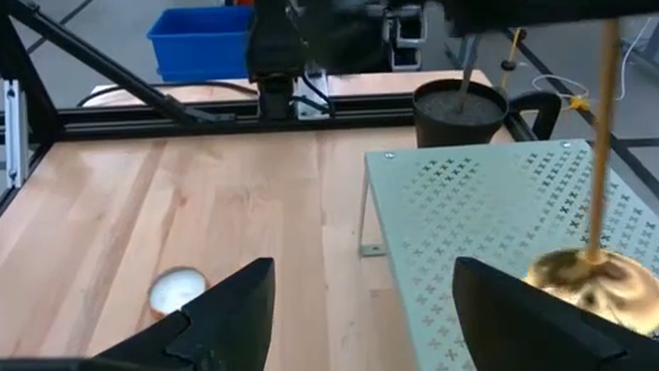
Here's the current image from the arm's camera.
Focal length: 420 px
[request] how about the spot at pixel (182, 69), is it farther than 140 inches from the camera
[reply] No
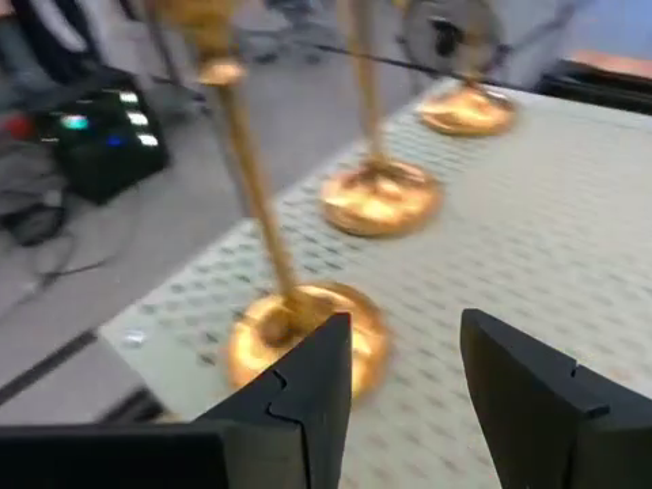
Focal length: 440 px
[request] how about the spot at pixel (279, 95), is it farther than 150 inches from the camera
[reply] No
